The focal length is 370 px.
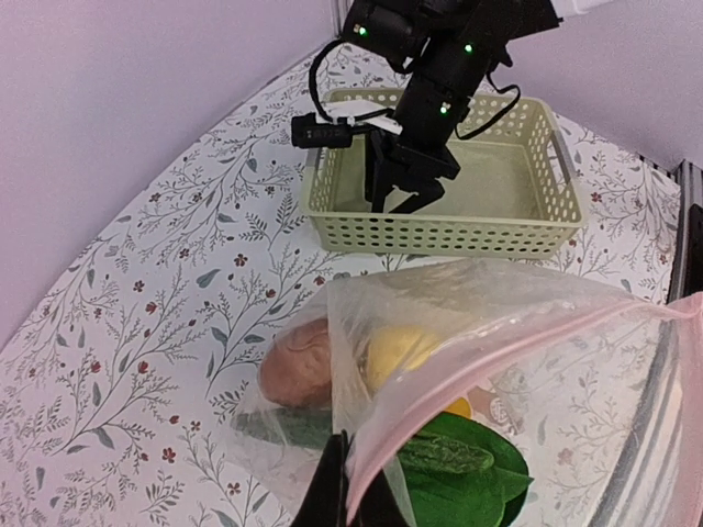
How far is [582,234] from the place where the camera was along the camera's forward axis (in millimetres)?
409

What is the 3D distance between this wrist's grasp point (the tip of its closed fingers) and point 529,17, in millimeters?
275

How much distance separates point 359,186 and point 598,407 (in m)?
0.381

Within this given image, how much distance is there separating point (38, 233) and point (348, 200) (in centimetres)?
43.4

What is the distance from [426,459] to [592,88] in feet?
2.088

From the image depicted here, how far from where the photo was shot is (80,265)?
0.450 metres

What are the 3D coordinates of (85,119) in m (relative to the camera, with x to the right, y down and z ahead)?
(-0.346, -0.184, 0.386)

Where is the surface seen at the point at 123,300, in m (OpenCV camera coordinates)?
(-0.284, 0.053, 0.415)

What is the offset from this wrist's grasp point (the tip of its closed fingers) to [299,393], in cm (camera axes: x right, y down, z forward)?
(-3.4, 4.0, 15.0)

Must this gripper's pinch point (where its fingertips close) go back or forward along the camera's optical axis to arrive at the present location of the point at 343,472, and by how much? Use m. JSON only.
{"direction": "back", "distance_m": 0.017}

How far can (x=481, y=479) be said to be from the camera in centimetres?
15.2

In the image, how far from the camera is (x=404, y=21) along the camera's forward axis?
9.76 inches

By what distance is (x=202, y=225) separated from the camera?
461 mm

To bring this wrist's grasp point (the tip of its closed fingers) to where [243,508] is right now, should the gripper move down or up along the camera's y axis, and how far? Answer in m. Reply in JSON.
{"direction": "down", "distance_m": 0.185}

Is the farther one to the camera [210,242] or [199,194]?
[199,194]

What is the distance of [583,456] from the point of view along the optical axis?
11.19 inches

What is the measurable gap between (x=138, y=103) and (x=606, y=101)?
74.5 cm

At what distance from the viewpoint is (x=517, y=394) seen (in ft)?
1.064

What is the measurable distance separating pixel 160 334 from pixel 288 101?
411 millimetres

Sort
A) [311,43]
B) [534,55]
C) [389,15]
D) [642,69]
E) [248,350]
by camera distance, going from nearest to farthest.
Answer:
[389,15] < [248,350] < [642,69] < [534,55] < [311,43]

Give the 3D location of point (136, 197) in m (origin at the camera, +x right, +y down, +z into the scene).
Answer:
(-0.320, -0.094, 0.502)

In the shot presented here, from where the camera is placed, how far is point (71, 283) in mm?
435

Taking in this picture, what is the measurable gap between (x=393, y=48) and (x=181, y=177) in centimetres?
37.8

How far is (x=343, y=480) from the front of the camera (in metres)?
0.073

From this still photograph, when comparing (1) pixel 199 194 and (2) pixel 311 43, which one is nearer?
(1) pixel 199 194

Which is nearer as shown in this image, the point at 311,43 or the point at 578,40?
the point at 578,40

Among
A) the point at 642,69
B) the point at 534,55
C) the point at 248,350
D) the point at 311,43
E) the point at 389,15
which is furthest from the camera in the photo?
the point at 311,43
